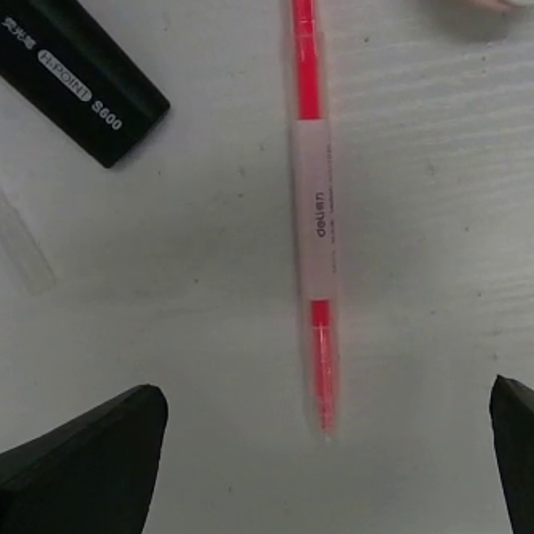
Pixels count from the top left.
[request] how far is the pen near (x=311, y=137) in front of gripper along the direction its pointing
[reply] 2.4 in
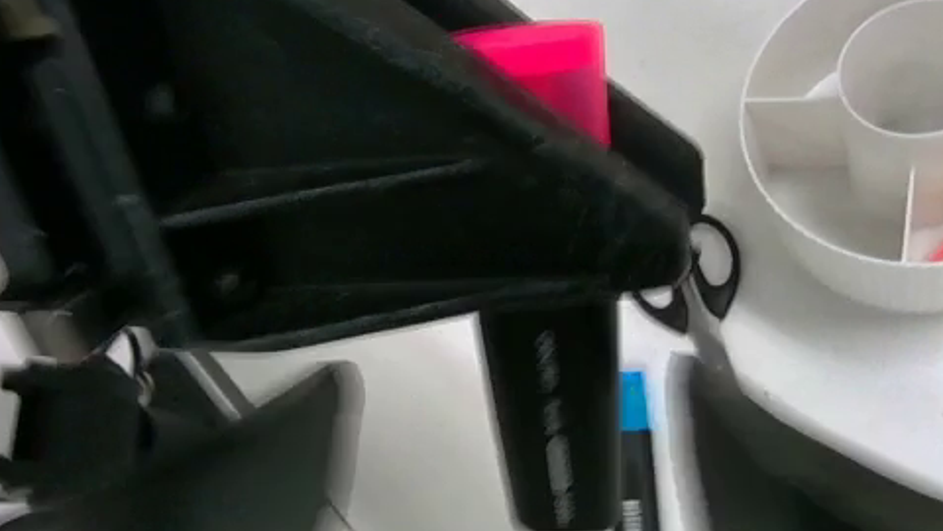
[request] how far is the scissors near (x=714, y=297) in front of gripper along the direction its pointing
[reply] 7.0 in
